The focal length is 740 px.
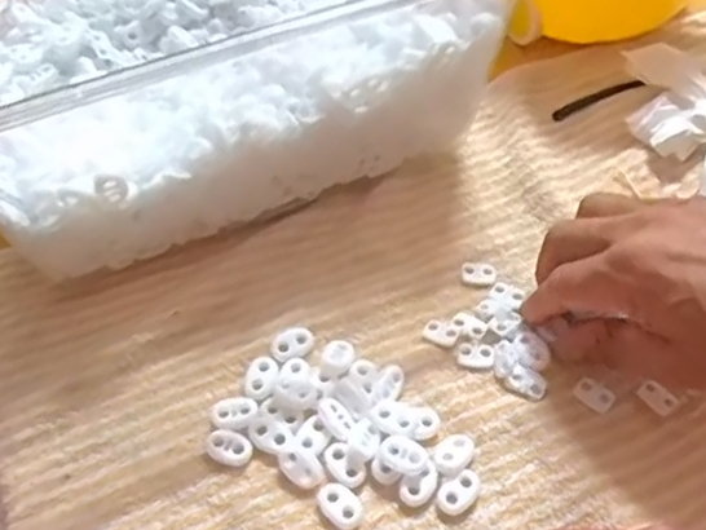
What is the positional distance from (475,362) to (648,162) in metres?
0.183

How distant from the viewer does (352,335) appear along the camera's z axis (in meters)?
0.387

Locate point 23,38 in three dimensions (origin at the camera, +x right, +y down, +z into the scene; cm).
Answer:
(-20.7, -14.3, 46.8)

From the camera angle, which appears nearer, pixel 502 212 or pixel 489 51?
pixel 489 51

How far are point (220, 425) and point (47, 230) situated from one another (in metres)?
0.123

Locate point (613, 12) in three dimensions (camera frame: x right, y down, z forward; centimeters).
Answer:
(16.9, -16.4, 48.3)

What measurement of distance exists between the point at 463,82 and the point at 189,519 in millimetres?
259

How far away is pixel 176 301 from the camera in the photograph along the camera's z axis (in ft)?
1.277

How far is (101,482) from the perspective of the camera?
34.6 centimetres

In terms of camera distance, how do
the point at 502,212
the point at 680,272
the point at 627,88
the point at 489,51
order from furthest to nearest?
1. the point at 627,88
2. the point at 502,212
3. the point at 489,51
4. the point at 680,272

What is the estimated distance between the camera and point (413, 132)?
0.414 m

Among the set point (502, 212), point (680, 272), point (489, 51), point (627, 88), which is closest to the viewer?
point (680, 272)

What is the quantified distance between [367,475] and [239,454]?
0.198 ft

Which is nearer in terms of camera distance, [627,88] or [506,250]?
[506,250]

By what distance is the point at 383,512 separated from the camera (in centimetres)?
33.6

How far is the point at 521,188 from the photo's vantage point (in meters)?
0.443

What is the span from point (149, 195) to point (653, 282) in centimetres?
23.3

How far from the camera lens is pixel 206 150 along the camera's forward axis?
0.361 meters

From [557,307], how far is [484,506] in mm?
99

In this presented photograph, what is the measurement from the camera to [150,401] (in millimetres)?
371

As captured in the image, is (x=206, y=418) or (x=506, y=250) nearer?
(x=206, y=418)

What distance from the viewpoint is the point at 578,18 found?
49.5 cm

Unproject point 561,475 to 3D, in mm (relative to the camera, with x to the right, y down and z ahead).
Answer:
(95, 95, 338)
